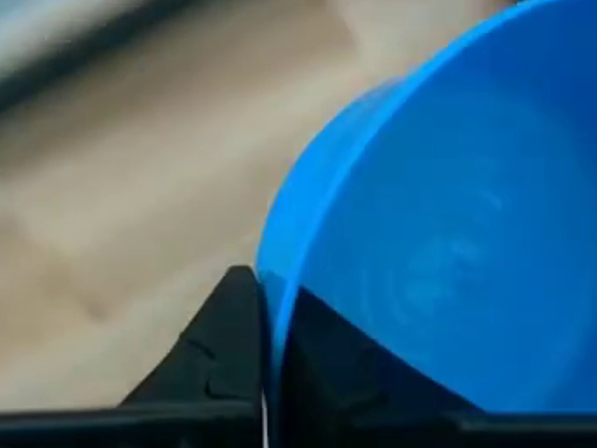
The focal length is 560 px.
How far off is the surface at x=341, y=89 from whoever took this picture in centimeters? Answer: 25.5 centimeters
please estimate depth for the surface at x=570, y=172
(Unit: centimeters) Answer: 14.8 centimeters
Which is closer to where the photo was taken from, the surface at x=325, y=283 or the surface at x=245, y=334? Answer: the surface at x=245, y=334
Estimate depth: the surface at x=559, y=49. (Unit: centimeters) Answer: 12.3 centimeters
